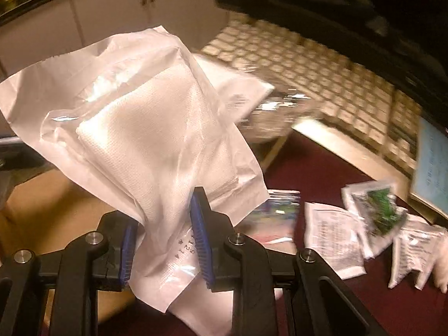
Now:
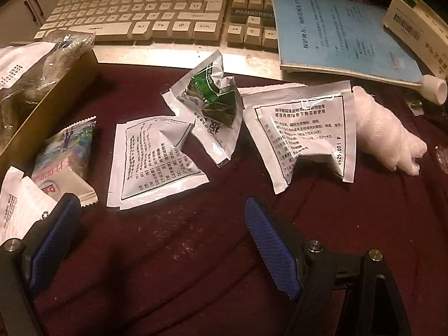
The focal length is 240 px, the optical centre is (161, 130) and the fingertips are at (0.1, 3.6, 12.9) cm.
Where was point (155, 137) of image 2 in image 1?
[347, 233]
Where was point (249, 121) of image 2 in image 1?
[396, 238]
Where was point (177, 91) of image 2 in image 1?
[354, 190]
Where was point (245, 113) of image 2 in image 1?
[397, 232]
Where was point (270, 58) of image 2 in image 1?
[403, 179]
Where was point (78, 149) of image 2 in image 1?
[293, 223]
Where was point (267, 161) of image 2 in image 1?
[393, 267]
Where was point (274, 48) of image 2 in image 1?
[408, 173]
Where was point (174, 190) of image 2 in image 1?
[344, 275]
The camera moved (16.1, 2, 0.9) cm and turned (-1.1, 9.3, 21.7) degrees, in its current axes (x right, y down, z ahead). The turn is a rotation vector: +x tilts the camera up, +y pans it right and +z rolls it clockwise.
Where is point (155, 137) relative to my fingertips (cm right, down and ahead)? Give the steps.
Match in image 1: (347, 233)
Lens distortion: too large to triangulate
Depth by eye ~ 16.0 cm
Right of the camera = (x - centre x) * depth / focal length = (155 - 161) * 16.0 / 240 = -0.4 cm
Down from the camera = (y - centre y) * depth / focal length = (137 - 130) * 16.0 / 240 = 0.5 cm
Offset = (right, down, depth) - fingertips = (-0.4, 0.5, 16.0) - (0.1, 3.6, 12.9) = (-0.5, -3.1, 3.1) cm
Between the fingers? no
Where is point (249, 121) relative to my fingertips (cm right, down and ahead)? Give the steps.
Match in image 1: (396, 238)
Lens distortion: too large to triangulate
Depth by eye ~ 15.1 cm
Right of the camera ~ 5.9 cm
Down from the camera ~ -0.6 cm
Offset = (right, down, depth) - fingertips = (5.9, -0.6, 15.1) - (0.1, 3.6, 12.9) = (5.8, -4.2, 2.2) cm
Between the fingers? no
